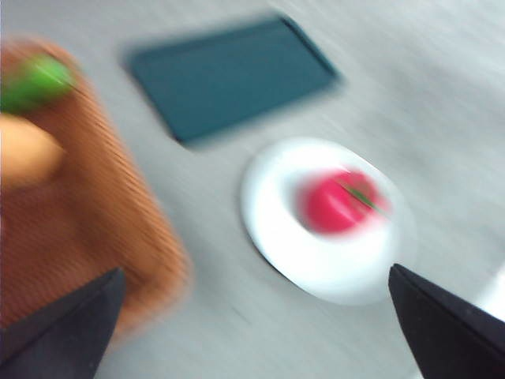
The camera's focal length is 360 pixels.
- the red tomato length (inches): 3.2
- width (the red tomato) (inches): 2.3
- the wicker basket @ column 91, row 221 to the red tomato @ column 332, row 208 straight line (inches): 8.9
